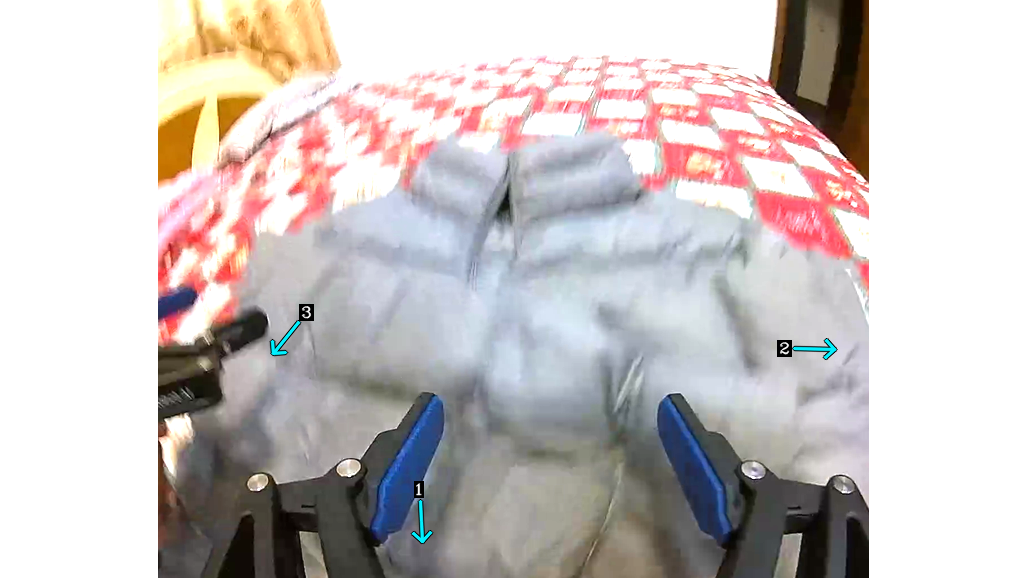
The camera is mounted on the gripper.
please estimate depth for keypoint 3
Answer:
193 mm
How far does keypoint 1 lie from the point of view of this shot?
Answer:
107 mm
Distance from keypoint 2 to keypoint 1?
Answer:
208 mm
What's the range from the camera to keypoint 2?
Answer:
113 mm
